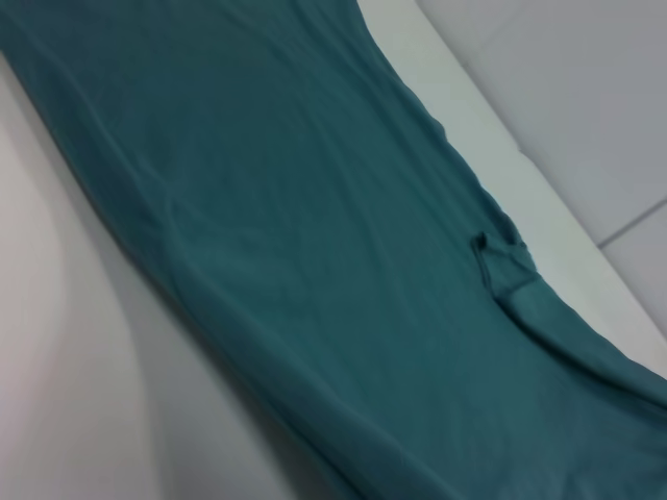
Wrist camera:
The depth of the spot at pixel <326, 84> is 590 mm.
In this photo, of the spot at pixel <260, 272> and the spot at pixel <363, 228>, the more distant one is the spot at pixel <363, 228>.
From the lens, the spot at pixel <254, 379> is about 297 mm away.
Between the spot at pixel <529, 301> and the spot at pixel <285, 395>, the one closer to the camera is the spot at pixel <285, 395>.
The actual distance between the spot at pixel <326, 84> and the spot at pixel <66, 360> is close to 413 mm.
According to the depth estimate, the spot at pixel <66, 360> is 240 mm from the camera.
